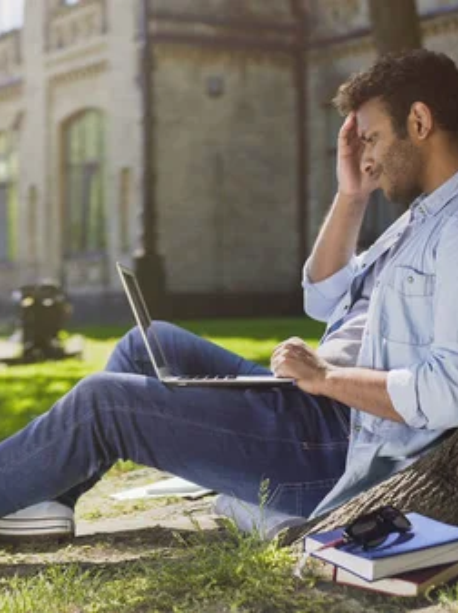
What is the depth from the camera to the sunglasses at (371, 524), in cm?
285.9
